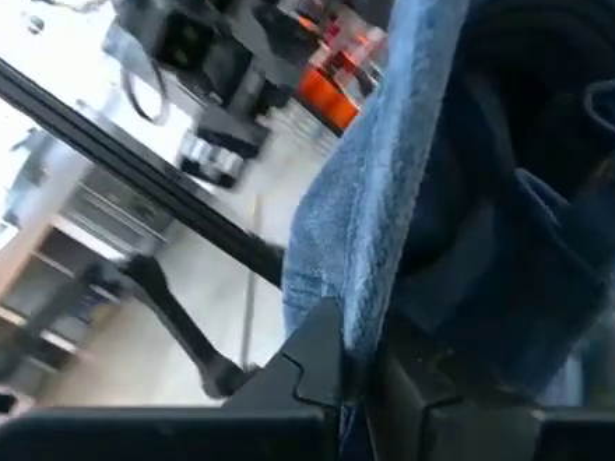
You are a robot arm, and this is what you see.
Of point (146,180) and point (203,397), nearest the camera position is point (146,180).
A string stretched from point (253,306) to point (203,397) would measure 794 mm.
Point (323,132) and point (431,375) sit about 2836 mm from each other.
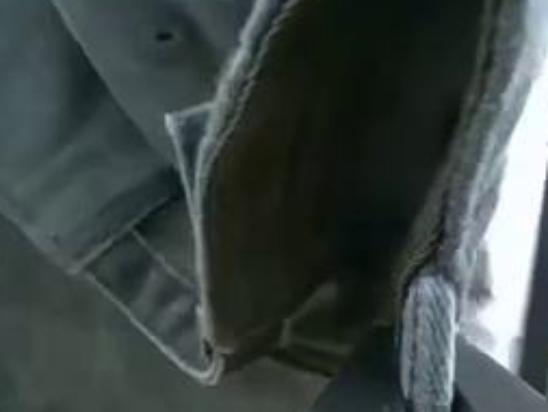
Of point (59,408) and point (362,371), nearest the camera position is point (362,371).
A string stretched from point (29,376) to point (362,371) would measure 98 mm.
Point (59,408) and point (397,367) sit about 98 mm from each other.
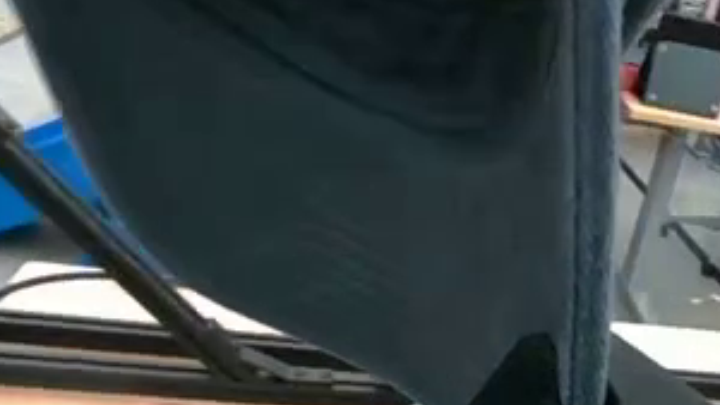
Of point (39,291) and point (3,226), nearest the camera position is point (39,291).
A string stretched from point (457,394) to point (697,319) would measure 2841 mm.
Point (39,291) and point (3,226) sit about 1949 mm from each other.
